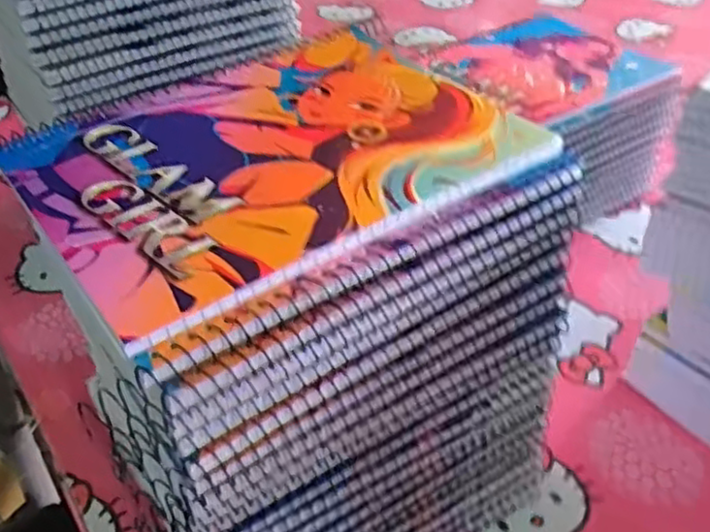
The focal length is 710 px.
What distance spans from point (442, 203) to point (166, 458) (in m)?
0.137

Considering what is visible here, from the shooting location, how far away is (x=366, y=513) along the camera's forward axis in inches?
13.12

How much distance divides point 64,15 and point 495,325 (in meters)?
0.336

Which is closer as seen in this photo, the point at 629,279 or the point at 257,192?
the point at 257,192

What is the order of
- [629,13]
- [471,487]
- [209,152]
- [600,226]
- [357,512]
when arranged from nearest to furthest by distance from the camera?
1. [209,152]
2. [357,512]
3. [471,487]
4. [600,226]
5. [629,13]

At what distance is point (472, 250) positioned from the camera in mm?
281

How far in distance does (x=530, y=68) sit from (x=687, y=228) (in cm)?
26.8

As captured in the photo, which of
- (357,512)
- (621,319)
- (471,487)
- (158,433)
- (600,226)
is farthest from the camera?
(600,226)

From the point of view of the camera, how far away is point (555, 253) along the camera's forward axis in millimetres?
325

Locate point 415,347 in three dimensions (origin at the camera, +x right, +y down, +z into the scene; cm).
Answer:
(2.4, 3.3, 29.1)

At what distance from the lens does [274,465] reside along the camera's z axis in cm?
27.3

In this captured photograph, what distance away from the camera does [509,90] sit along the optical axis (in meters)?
0.573

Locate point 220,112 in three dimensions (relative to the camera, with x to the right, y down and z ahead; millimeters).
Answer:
(-61, -69, 319)

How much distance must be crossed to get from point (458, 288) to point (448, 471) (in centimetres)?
11.7

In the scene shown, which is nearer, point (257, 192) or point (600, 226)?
point (257, 192)

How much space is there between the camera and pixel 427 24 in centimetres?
97.9

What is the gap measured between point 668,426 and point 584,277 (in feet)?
0.465

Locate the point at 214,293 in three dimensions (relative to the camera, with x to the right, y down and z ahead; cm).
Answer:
(-4.6, 0.9, 23.1)

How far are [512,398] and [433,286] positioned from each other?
0.109m

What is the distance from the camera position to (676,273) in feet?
1.353

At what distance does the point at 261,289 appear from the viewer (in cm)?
23.6

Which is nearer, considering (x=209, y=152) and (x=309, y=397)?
(x=309, y=397)

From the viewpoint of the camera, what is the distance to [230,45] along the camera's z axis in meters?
0.526
